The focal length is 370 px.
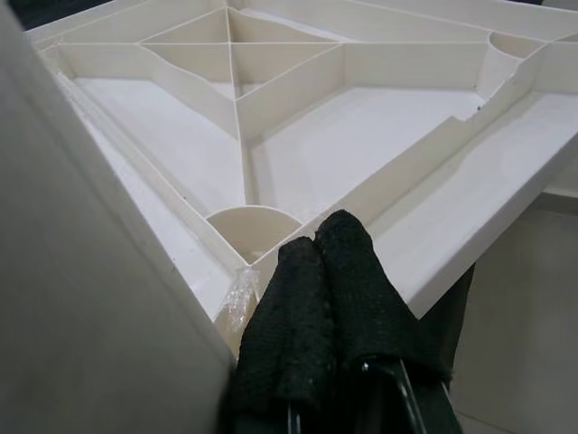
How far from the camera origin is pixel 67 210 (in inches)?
2.63

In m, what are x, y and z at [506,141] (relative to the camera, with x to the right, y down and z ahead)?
(0.128, -0.045, 0.218)

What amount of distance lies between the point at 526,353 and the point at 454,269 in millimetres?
800

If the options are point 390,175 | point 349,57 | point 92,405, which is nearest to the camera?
point 92,405

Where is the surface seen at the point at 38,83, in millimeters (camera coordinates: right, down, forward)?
(-46, -24, 67)

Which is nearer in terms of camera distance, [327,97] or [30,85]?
[30,85]

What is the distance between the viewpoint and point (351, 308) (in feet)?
0.200

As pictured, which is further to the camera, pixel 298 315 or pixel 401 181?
pixel 401 181

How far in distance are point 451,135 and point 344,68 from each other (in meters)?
0.117

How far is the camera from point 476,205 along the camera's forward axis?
0.620ft

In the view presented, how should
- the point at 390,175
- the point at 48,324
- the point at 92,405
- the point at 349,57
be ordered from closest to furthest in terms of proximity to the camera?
1. the point at 48,324
2. the point at 92,405
3. the point at 390,175
4. the point at 349,57

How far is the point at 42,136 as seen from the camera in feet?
0.212

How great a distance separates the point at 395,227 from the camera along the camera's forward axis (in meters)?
0.186

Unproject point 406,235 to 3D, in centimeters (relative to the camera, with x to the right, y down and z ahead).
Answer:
(5.7, 1.0, 18.2)

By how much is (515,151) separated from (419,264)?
0.334ft

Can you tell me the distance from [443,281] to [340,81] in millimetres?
183

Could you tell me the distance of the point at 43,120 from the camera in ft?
0.215

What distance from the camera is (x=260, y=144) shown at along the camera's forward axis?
253 millimetres

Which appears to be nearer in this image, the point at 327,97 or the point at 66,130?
the point at 66,130

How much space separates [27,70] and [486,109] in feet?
0.757

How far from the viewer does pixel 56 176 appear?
6.6cm

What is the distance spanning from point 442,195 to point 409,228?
3.0cm

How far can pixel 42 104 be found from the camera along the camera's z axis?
0.218ft
